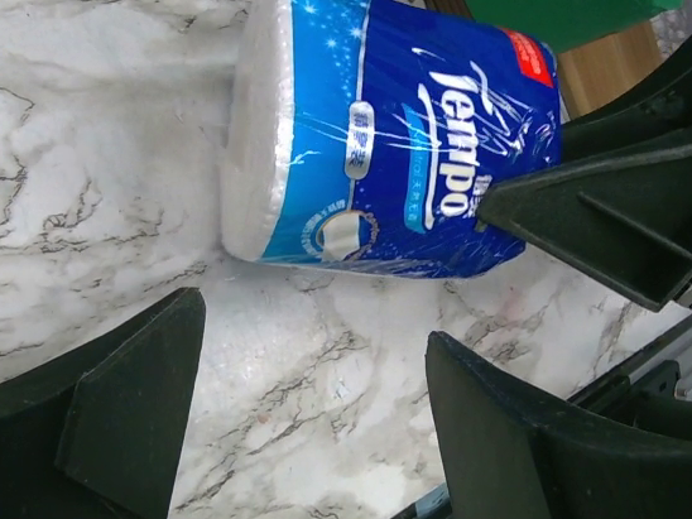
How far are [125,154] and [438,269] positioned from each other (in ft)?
0.472

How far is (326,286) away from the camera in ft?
0.899

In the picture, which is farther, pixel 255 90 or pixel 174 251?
pixel 174 251

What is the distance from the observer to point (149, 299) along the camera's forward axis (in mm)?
216

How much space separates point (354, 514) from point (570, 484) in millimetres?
241

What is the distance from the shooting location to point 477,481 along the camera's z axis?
101 mm

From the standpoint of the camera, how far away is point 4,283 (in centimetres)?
18.4

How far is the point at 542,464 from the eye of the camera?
0.238 ft

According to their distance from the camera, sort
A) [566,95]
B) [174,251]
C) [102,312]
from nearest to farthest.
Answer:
1. [102,312]
2. [174,251]
3. [566,95]

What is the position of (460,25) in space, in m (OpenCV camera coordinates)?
(0.041, -0.084, 0.183)

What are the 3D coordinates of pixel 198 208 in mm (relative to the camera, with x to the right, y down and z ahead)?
(-70, -24, 233)

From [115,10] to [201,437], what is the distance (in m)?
0.196

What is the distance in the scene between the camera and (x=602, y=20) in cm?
29.5

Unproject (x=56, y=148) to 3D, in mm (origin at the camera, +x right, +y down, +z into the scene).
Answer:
(-118, -45, 199)

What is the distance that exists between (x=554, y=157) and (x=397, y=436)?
0.188 metres

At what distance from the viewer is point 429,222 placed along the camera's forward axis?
7.06 inches

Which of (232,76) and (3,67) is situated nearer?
(3,67)

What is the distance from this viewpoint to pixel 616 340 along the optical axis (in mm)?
465

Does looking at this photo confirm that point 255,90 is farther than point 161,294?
No

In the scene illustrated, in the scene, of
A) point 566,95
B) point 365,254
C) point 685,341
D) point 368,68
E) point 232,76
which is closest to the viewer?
point 368,68

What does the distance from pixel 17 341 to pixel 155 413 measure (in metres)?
0.113

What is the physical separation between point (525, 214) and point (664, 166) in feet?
0.164

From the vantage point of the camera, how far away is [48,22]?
0.657ft
